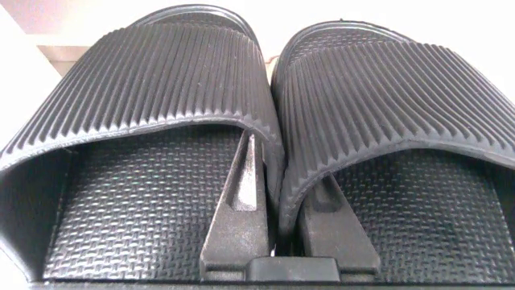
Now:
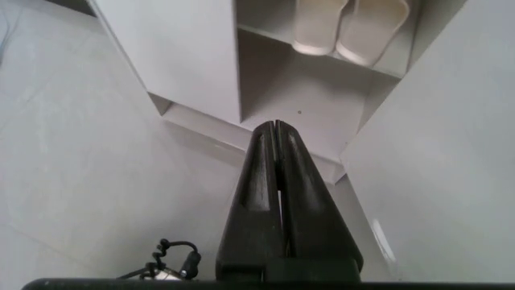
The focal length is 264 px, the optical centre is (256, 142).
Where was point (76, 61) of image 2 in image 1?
out of view
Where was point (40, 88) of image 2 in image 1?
out of view
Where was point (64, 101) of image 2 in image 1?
out of view
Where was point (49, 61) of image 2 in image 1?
out of view
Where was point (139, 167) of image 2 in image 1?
out of view
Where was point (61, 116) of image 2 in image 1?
out of view
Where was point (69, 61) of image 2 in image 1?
out of view
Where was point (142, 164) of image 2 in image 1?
out of view
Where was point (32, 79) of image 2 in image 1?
out of view
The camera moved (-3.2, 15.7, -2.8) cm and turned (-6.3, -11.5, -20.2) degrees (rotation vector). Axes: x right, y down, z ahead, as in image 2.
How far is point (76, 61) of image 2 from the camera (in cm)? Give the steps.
Same point in image 1: out of view, so can't triangulate
Depth ≈ 99.5 cm
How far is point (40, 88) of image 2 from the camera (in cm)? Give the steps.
Same point in image 1: out of view, so can't triangulate
Depth ≈ 94.5 cm
